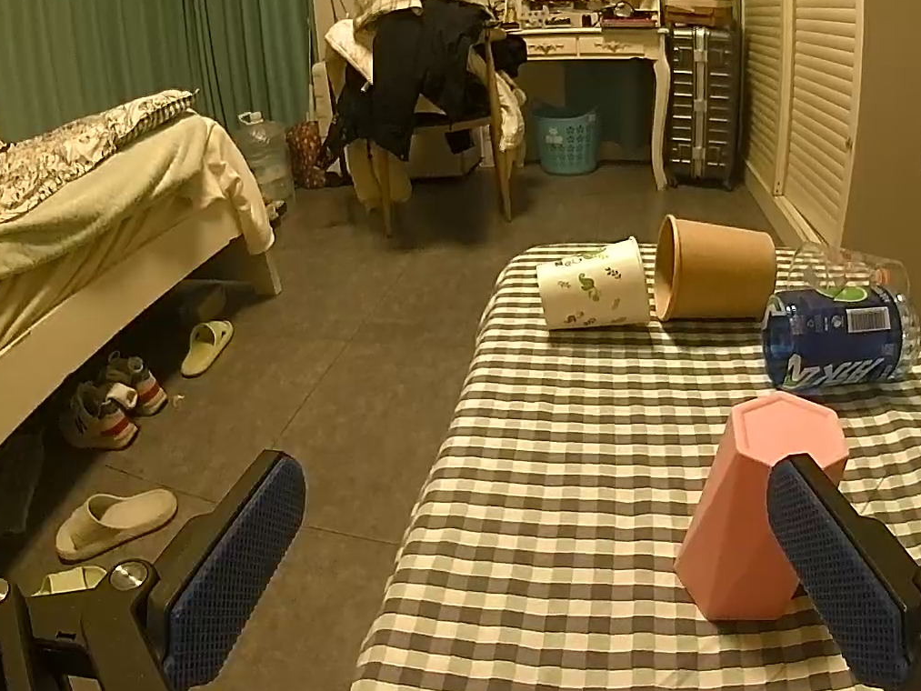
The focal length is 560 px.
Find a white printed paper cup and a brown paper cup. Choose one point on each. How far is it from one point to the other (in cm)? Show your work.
White printed paper cup: at (593, 281), depth ≈ 42.7 cm
Brown paper cup: at (716, 266), depth ≈ 42.1 cm
Difference across the image ≈ 9.8 cm
Depth difference = 42.7 − 42.1 = 0.6 cm
Straight-line distance = √(difference across the image² + depth difference²) = √(9.8² + 0.6²) = 9.8 cm
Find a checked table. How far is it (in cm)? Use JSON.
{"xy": [604, 493], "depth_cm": 30.1}
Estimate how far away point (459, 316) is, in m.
1.509
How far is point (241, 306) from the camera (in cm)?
161.7
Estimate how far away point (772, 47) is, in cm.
191.3
